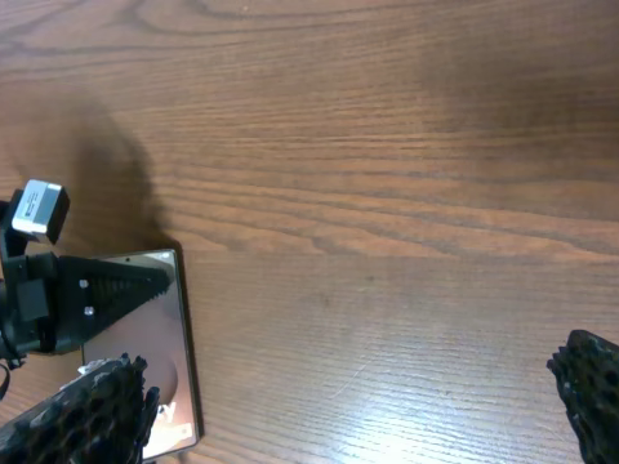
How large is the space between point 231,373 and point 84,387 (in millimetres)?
274

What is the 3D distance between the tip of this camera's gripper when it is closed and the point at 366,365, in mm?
214

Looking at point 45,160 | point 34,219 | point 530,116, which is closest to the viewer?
point 530,116

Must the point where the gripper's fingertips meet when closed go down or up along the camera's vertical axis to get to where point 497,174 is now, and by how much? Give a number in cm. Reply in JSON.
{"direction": "up", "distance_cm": 7.4}

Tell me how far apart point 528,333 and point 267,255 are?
0.651ft

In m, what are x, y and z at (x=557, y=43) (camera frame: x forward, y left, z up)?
(0.274, -0.170, 0.130)

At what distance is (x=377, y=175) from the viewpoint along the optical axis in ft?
1.032

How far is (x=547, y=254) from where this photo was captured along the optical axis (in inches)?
10.19

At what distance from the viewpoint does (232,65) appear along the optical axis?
0.389 metres

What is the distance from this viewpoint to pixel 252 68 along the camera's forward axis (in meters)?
0.378

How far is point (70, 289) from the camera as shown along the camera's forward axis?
31.4cm

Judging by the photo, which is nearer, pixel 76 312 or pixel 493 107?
pixel 493 107

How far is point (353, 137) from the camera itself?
0.327m

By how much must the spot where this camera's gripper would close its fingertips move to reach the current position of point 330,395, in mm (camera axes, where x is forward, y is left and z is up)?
(210, -10, -84)

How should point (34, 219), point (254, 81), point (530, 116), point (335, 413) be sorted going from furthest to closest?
point (254, 81) → point (34, 219) → point (335, 413) → point (530, 116)

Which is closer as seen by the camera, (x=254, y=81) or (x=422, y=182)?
(x=422, y=182)

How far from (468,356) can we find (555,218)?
0.106m

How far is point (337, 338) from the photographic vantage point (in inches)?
12.16

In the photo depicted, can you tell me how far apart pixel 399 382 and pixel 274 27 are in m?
0.315

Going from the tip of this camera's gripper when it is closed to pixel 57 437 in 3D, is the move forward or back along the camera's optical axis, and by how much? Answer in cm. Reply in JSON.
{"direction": "back", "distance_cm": 2.2}

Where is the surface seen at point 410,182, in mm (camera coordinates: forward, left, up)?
(303, -75, 36)

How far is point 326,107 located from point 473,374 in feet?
0.748

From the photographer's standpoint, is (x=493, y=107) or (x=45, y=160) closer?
(x=493, y=107)

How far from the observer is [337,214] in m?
0.324

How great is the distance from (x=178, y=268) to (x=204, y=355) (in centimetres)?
7.9

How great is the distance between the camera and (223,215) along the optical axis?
36.8 centimetres

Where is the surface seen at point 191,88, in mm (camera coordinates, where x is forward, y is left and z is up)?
(406, 112, 138)
